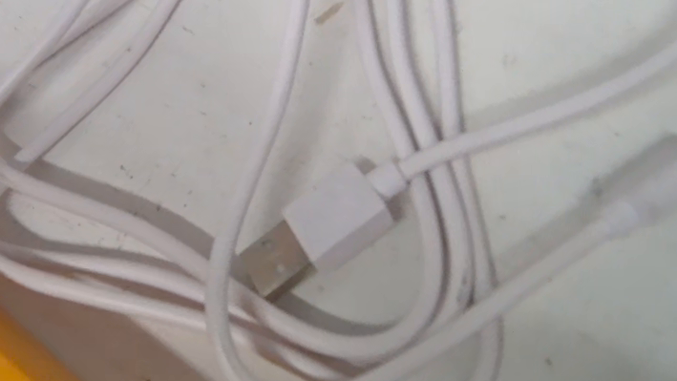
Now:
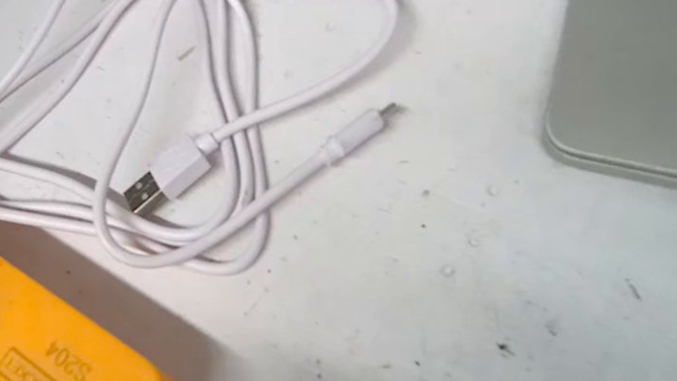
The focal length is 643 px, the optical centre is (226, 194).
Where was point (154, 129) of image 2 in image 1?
[287, 142]
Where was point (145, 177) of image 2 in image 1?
[278, 229]
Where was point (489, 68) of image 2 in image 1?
out of view
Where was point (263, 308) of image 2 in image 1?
out of view
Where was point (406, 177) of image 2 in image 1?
out of view
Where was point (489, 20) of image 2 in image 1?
out of view
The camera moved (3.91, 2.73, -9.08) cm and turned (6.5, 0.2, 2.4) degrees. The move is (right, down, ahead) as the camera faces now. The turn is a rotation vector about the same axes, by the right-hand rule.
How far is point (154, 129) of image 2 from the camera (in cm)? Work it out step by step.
Same point in image 1: (287, 142)
Lens distortion: small
Without the rotation = (287, 142) rotated by (-6.5, -0.2, -2.4) degrees = (284, 213)
Disparity in x = 284 − 154 = 130 px
Pixels from centre = 284 − 226 = 58 px
Depth = (focal length × move right − pixels from centre × move ahead) / disparity = (643 × 3.91 − 58 × (-9.08)) / 130 = (2514.13 − (-526.64)) / 130 = 3040.77 / 130 = 23.4 cm
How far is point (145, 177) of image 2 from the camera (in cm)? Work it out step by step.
Same point in image 1: (278, 229)
Lens distortion: small
Without the rotation = (278, 229) rotated by (-6.5, -0.2, -2.4) degrees = (279, 301)
Disparity in x = 279 − 145 = 134 px
Pixels from centre = 279 − 226 = 53 px
Depth = (focal length × move right − pixels from centre × move ahead) / disparity = (643 × 3.91 − 53 × (-9.08)) / 134 = (2514.13 − (-481.24)) / 134 = 2995.37 / 134 = 22.4 cm
